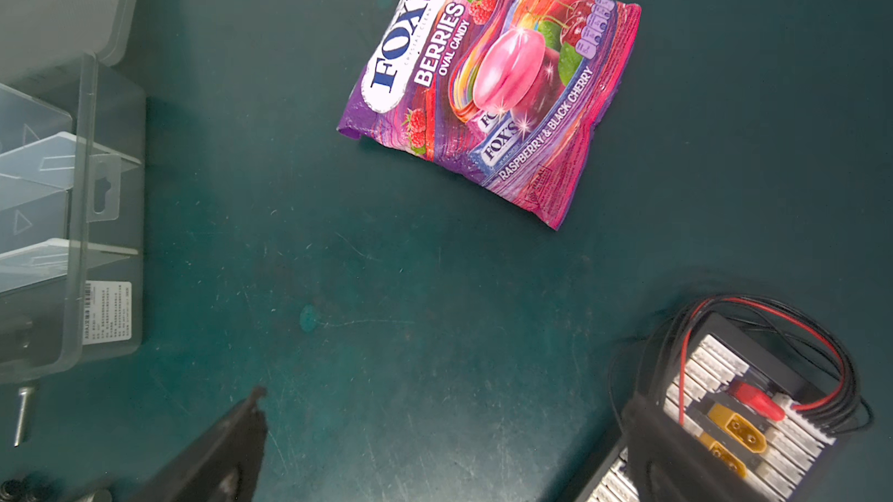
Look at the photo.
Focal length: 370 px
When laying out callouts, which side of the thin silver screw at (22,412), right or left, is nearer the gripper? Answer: Right.
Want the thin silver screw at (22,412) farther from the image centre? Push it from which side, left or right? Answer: Right.
